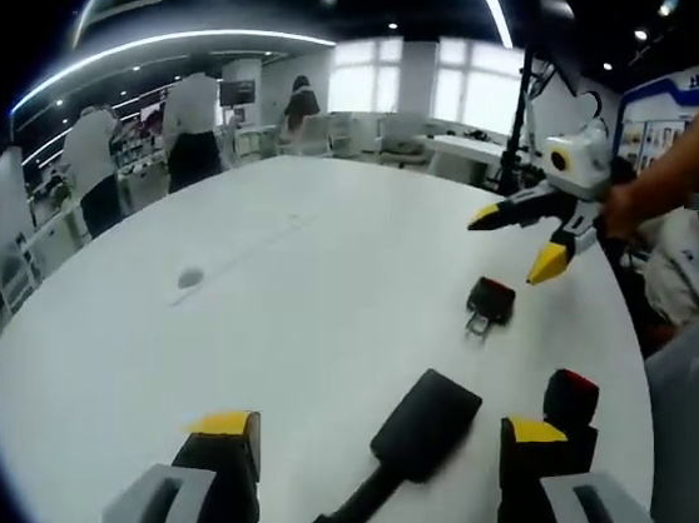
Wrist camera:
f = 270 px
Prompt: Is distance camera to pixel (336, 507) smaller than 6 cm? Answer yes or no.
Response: no

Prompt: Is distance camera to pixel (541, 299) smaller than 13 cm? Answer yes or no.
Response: no

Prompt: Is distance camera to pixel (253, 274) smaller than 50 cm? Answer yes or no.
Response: yes

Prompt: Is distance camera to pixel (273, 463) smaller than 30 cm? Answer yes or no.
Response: yes

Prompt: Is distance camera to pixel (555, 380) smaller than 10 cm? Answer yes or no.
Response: no

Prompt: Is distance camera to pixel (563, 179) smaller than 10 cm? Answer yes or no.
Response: no

